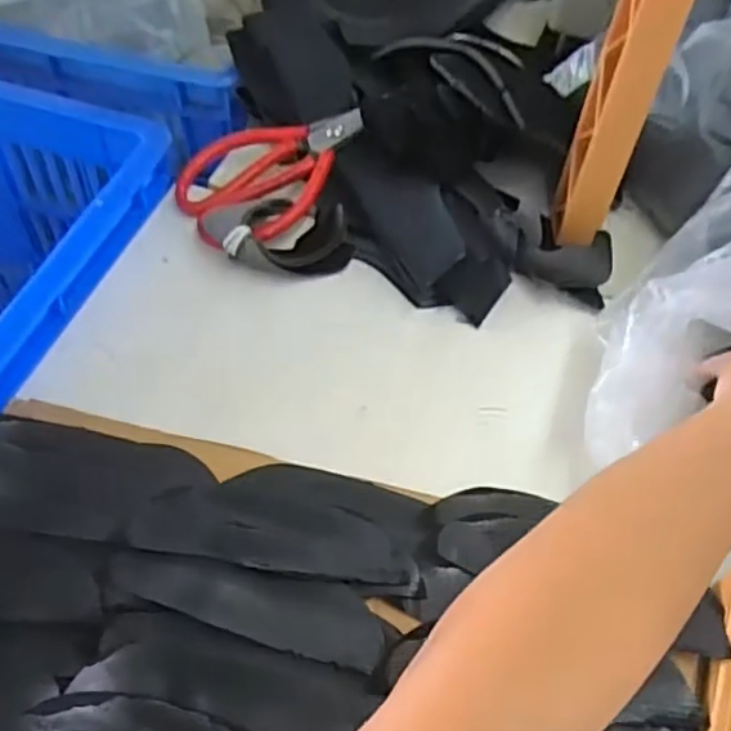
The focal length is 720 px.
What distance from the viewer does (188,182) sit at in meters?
0.560

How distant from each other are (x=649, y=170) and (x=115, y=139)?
37.9cm

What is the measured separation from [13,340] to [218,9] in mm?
541

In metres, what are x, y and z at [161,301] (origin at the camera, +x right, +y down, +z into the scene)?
(-0.134, -0.034, 0.492)

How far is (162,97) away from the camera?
2.138 feet

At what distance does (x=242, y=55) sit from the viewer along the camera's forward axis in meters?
0.612

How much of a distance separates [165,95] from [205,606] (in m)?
0.459

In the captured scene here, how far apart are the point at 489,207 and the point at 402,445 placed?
19.2 cm

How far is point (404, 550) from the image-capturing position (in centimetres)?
37.0

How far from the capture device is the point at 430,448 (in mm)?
430

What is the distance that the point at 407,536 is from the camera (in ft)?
1.233

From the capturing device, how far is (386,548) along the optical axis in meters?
0.369

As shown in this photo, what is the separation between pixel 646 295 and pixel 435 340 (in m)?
0.137

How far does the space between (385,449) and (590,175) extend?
0.735 feet

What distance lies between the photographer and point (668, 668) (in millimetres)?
328

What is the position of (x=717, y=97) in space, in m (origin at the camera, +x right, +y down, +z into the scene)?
(0.224, -0.159, 0.532)

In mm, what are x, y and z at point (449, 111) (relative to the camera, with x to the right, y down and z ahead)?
(54, -155, 536)

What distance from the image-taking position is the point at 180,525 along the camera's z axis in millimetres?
366
